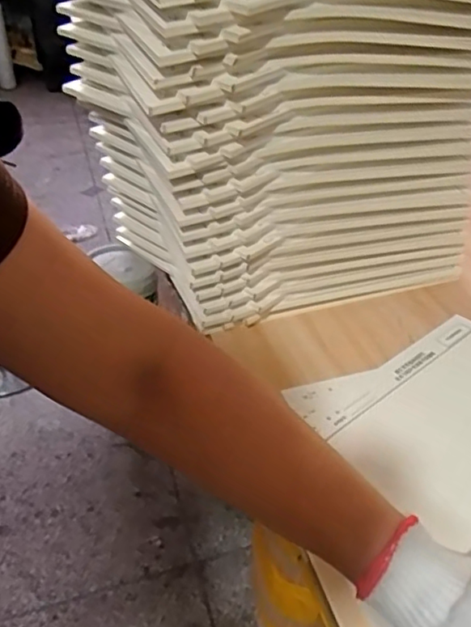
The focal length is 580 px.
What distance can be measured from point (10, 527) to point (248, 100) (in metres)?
1.261

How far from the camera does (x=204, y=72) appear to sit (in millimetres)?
492

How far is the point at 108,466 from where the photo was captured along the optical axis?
5.088ft

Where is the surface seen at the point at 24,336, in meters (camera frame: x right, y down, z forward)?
(-0.118, 0.013, 0.334)

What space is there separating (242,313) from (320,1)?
13.02 inches

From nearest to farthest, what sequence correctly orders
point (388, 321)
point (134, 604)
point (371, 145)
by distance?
1. point (371, 145)
2. point (388, 321)
3. point (134, 604)

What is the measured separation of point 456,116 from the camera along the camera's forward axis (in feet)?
2.097

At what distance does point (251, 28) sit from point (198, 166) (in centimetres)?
13.1

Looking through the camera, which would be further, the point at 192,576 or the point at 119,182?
the point at 192,576

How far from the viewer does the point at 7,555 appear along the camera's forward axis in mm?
1347

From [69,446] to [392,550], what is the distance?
1.393 m

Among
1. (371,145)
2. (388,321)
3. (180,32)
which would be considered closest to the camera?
(180,32)

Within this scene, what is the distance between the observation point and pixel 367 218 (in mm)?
677

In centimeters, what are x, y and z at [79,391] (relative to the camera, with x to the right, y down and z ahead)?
(-9.3, 4.7, 35.2)

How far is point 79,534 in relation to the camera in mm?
1391

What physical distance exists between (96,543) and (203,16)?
4.039ft

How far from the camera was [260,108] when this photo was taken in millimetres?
530

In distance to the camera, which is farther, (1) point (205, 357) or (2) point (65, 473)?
(2) point (65, 473)

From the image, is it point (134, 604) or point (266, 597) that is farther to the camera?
point (134, 604)

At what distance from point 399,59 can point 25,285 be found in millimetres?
431

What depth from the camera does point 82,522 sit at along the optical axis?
1.415m

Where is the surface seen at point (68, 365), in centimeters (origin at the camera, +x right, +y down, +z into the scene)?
(-9.7, 3.0, 34.6)

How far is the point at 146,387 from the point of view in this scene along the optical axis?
35.4 centimetres
